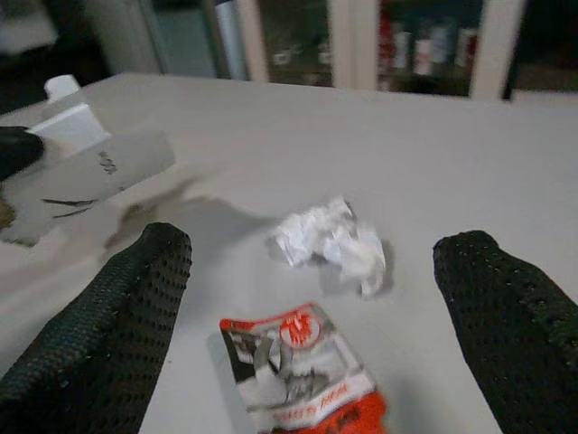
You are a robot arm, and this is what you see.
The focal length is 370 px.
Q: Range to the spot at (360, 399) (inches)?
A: ~6.9 in
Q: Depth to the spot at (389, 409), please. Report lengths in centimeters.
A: ~17.3 cm
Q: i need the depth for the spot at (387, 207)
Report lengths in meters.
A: ~0.299 m
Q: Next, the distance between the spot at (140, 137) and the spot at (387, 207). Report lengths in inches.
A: ~7.7 in
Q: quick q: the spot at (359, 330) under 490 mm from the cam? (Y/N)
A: Y
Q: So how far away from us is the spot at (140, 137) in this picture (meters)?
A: ~0.249 m
